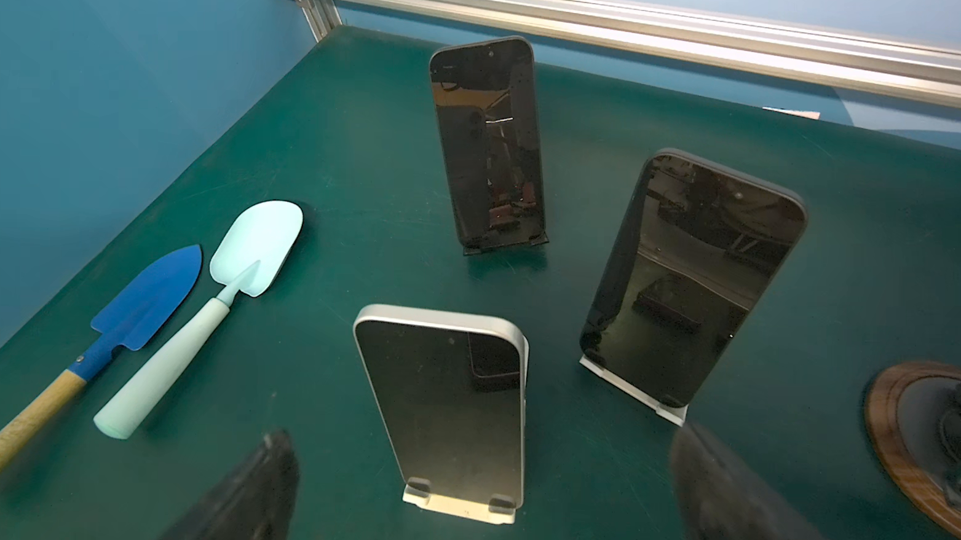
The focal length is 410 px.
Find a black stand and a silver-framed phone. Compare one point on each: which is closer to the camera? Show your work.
Black stand: at (506, 245), depth: about 34.0 cm
Silver-framed phone: at (444, 403), depth: about 18.9 cm
Depths: 18.9 < 34.0
Answer: silver-framed phone
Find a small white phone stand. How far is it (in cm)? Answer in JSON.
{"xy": [461, 505], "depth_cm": 24.7}
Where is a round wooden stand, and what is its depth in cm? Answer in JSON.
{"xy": [904, 448], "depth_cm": 23.7}
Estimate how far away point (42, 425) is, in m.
0.307
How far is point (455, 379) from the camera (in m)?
0.177
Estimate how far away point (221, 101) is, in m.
0.502
